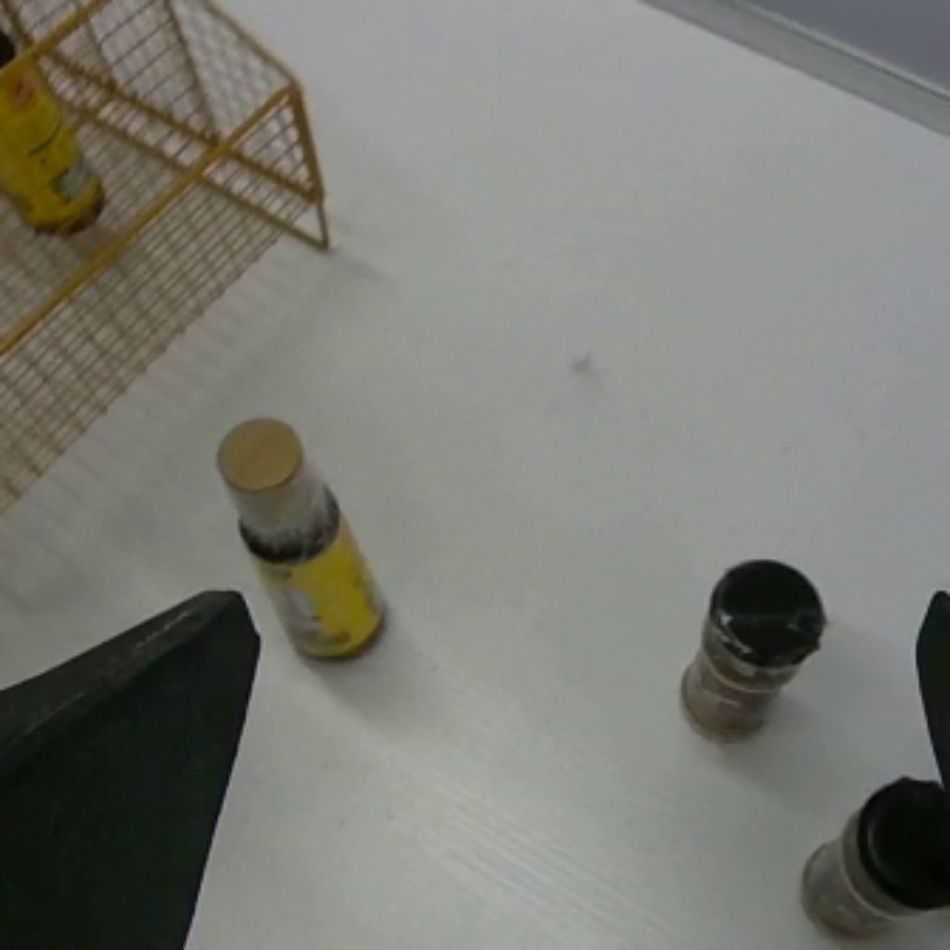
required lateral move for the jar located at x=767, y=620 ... Right
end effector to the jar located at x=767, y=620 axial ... 0.133 metres
